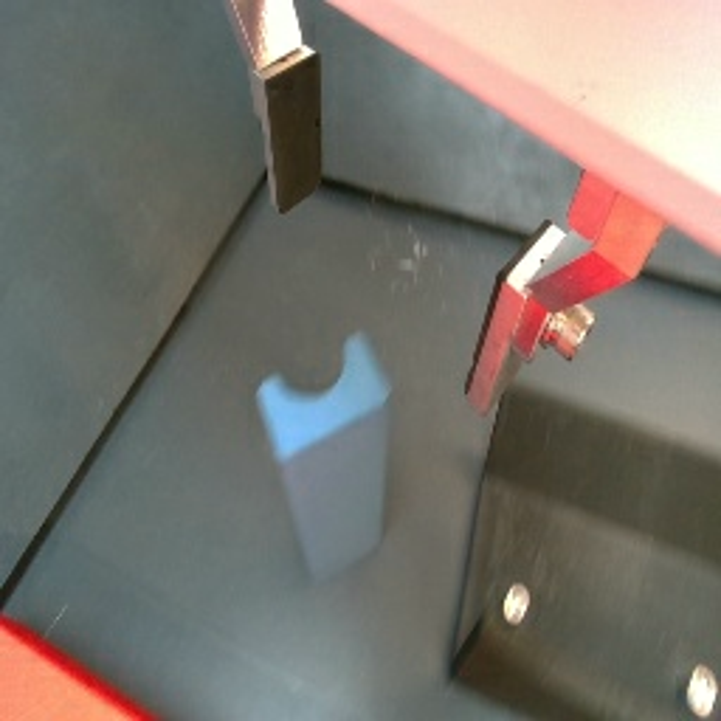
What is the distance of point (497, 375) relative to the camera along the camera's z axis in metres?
0.127

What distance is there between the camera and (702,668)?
187mm

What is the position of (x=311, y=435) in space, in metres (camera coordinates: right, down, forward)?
(-0.013, 0.017, 0.139)

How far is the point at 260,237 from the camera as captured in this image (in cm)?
33.0

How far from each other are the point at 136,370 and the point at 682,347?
336mm

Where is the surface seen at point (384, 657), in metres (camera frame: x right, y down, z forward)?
(0.015, 0.100, 0.199)

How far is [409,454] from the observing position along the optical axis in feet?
0.804

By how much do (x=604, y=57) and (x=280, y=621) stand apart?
0.204 m

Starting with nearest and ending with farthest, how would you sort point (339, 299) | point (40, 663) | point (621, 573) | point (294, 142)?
point (294, 142)
point (40, 663)
point (621, 573)
point (339, 299)

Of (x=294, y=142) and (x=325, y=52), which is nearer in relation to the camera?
(x=294, y=142)

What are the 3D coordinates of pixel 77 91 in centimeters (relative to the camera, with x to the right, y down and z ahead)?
(-16.5, -12.3, 26.2)

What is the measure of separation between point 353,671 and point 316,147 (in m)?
0.166

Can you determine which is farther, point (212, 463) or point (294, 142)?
point (212, 463)

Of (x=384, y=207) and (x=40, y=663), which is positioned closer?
(x=40, y=663)

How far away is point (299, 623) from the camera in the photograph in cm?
20.7

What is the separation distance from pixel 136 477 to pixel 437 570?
0.167m

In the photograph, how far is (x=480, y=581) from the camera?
20.6cm

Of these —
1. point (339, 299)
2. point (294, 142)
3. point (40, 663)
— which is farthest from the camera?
point (339, 299)

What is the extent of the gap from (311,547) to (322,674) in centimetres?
4.7

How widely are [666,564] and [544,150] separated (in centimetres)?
20.3

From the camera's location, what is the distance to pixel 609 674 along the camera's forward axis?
0.187 meters

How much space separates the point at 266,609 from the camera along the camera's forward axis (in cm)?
21.0

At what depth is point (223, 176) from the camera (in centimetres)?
32.5
